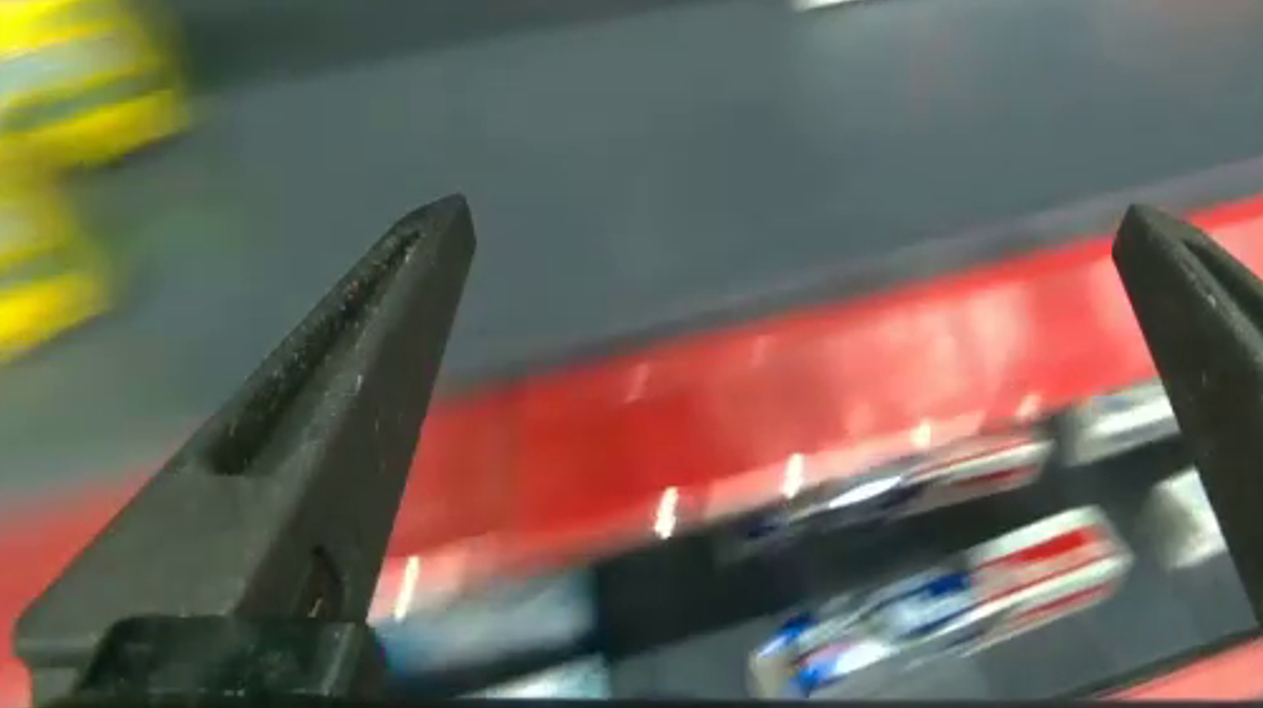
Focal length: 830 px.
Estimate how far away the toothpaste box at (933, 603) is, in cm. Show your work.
Actual size ≈ 5.9 cm
Opposite edges: (922, 573), (954, 656)
Apparent size = √((954 - 922)² + (656 - 573)²) = 89 px
Depth = focal length × actual size / apparent size = 830 × 5.9 / 89 = 55.0 cm
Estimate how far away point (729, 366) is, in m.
0.171
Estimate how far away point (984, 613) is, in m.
0.505
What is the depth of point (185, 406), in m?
0.174
